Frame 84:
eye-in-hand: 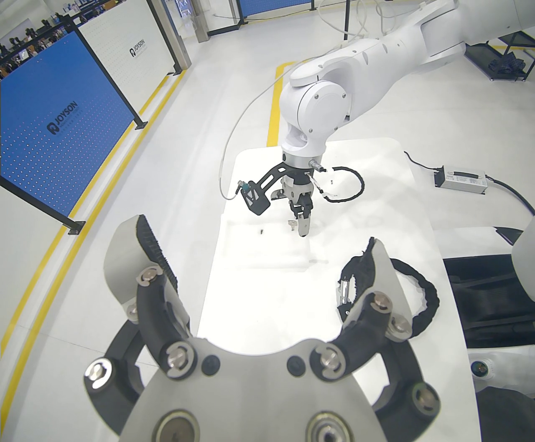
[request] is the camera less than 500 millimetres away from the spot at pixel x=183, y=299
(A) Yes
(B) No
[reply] B
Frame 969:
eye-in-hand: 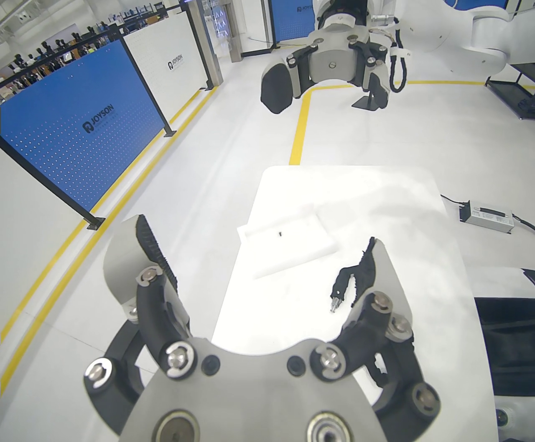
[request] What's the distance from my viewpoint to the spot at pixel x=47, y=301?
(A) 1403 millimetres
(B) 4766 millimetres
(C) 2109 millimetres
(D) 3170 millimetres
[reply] A
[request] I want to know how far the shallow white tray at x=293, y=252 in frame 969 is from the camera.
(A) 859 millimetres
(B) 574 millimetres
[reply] B
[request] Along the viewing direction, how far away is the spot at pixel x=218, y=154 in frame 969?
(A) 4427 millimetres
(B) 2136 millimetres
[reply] B
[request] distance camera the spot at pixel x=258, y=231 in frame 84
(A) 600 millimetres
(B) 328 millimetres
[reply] A
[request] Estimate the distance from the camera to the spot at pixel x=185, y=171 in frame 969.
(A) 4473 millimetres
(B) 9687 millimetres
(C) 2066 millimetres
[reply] C
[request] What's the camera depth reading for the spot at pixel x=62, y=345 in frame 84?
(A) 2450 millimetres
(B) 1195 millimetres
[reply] B
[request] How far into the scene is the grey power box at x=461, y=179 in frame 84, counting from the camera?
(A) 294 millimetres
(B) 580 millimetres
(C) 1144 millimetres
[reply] C
